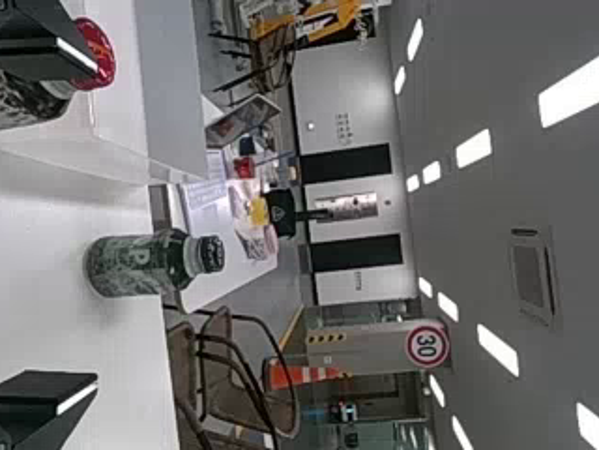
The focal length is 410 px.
Operator: Which is further off, pixel 330,90 or pixel 109,45?
Robot: Pixel 330,90.
Operator: Estimate depth: pixel 19,175.
Robot: 0.33 m.
Operator: Find the distance between pixel 556,154 and the camera.
Robot: 3.00 m.
